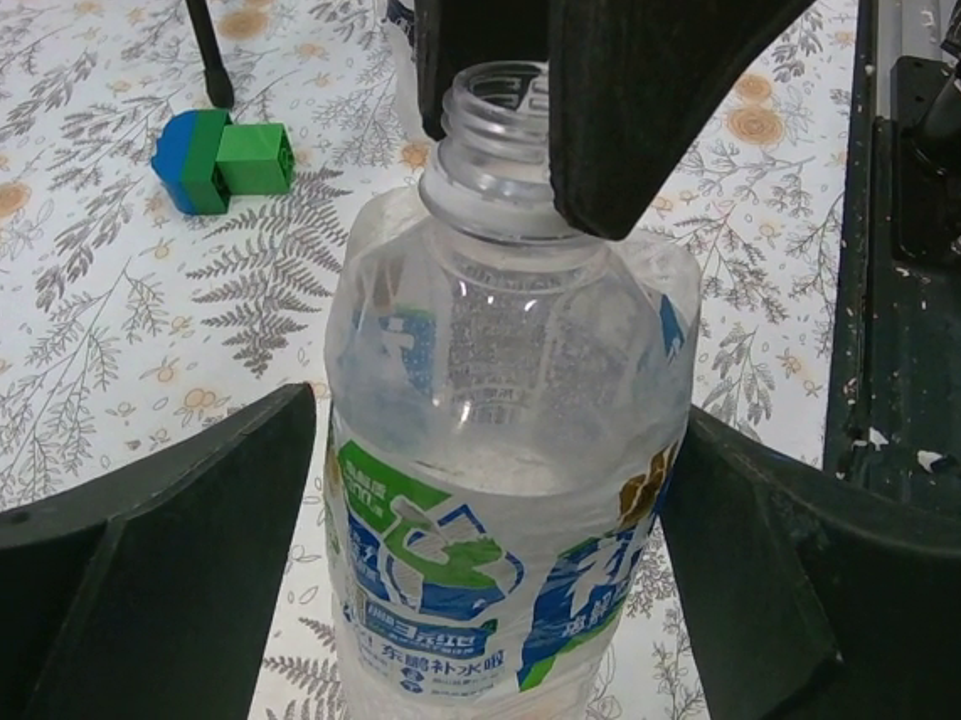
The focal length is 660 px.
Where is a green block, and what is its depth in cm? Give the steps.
Position in the image: (256, 160)
Opposite edges: (217, 159), (293, 159)
Span in pixels = 293 - 217 = 76 px
Actual span ≈ 4.7 cm
Depth = focal length · actual span / span in pixels = 660 · 4.7 / 76 = 40.8 cm
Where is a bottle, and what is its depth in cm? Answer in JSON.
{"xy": [510, 354], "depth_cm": 9.3}
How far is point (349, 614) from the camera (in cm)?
12.7
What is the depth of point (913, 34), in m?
0.523
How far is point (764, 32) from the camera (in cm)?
8.4
